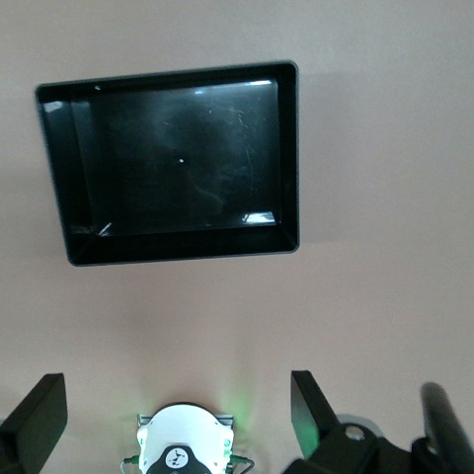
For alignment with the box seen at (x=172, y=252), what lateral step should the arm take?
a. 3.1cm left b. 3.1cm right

a

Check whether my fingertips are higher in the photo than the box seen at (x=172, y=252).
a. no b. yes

a

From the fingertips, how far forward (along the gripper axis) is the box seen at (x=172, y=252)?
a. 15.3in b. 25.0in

a

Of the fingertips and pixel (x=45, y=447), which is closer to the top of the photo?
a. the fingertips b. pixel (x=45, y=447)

a

